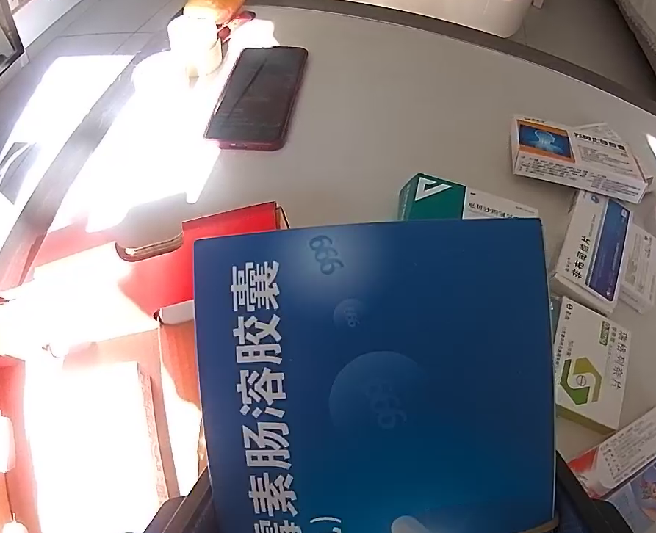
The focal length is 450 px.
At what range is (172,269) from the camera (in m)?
0.253

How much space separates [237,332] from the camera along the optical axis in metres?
0.088

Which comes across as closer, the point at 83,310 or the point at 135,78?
the point at 83,310

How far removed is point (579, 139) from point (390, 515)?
41.3 cm

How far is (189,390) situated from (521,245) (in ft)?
0.780

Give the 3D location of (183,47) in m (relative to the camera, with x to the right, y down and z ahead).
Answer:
(-0.152, -0.226, 0.405)

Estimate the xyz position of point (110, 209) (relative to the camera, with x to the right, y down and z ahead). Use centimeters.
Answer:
(-18.5, -5.3, 34.9)

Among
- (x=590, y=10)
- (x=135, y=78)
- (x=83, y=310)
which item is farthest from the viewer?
(x=590, y=10)

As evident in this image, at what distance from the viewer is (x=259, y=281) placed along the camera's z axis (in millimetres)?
89

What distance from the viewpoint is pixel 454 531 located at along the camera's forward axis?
0.077 m

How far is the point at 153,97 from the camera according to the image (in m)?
0.407

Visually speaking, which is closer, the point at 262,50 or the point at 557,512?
the point at 557,512

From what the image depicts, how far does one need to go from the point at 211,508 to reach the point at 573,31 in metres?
2.228

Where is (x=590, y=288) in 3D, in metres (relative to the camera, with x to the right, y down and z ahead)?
(0.205, 0.012, 0.310)

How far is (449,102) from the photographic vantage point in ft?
1.441

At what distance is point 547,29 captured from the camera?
159.4 centimetres

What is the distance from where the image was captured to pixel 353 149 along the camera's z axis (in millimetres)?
391

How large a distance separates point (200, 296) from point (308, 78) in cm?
40.7

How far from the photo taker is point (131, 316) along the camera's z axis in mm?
276

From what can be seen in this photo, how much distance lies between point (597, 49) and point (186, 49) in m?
1.904

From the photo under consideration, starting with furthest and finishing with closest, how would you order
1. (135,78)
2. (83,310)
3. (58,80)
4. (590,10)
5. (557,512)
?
(590,10), (58,80), (135,78), (83,310), (557,512)

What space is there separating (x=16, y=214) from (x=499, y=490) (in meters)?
0.437

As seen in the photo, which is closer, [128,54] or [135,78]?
[135,78]
